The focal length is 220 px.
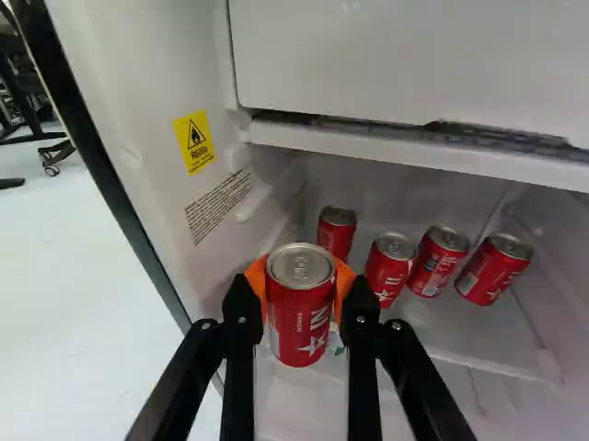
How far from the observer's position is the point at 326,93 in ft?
0.45

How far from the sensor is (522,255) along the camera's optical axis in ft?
0.91

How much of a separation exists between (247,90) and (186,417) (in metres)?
0.18

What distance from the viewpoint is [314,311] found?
0.538ft

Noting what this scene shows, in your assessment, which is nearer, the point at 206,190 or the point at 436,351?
the point at 206,190

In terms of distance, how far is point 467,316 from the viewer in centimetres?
32.1

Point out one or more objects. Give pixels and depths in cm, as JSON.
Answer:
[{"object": "red can", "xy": [301, 318], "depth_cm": 16.6}, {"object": "ledge", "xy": [414, 152], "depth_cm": 15.2}]

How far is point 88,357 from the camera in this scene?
1.974 ft

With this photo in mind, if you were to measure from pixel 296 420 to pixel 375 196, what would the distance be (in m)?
0.55

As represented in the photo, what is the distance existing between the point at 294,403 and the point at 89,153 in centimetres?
63.2

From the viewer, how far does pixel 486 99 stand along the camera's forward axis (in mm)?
120

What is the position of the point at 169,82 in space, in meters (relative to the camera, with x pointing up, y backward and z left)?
(0.076, -0.111, 0.068)

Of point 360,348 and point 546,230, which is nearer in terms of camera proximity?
point 360,348

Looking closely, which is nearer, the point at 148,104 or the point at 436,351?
the point at 148,104

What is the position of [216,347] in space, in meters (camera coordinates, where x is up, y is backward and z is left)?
(-0.062, -0.116, 0.046)

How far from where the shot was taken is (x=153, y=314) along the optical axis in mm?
720

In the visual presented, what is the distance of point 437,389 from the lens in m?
0.09

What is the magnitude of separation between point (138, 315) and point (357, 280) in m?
0.85
